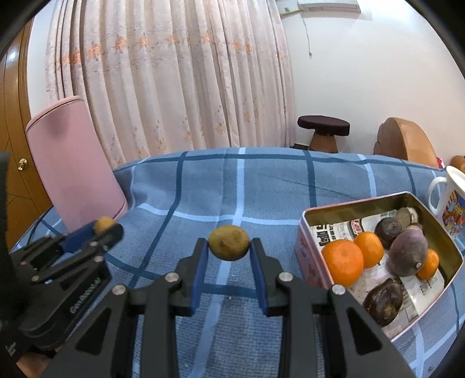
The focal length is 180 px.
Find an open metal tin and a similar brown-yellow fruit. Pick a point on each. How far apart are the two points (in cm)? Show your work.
Open metal tin: pixel (375, 203), depth ≈ 17.2 cm
Similar brown-yellow fruit: pixel (229, 243), depth ≈ 11.5 cm
Offset in the image plane ≈ 19.3 cm
Depth offset = 17.2 − 11.5 = 5.7 cm
Distance = √(offset in the image plane² + depth offset²) = √(19.3² + 5.7²) = 20.1 cm
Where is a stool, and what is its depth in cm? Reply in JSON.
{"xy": [323, 128], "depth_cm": 157.5}
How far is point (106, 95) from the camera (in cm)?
65.3
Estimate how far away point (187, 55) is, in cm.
89.8
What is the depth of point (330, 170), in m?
0.234
